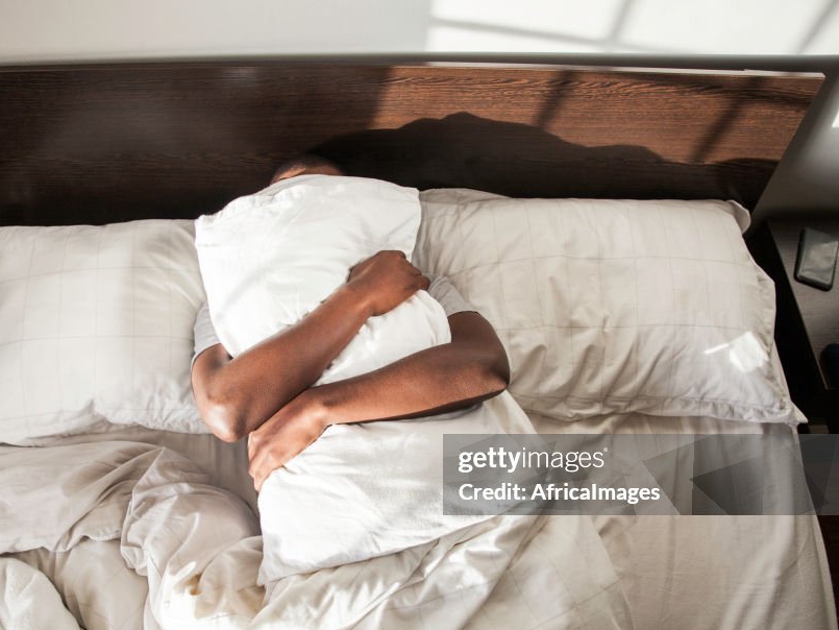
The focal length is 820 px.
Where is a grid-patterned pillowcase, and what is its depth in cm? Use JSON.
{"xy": [616, 303], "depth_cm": 141.7}
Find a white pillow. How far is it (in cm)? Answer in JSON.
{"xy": [273, 297], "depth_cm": 129.8}
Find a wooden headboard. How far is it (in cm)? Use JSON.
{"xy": [348, 125], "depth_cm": 149.9}
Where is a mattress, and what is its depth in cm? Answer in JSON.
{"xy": [662, 570], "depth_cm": 130.2}
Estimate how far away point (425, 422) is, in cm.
122.1
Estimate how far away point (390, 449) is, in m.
1.196
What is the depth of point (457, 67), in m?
1.409
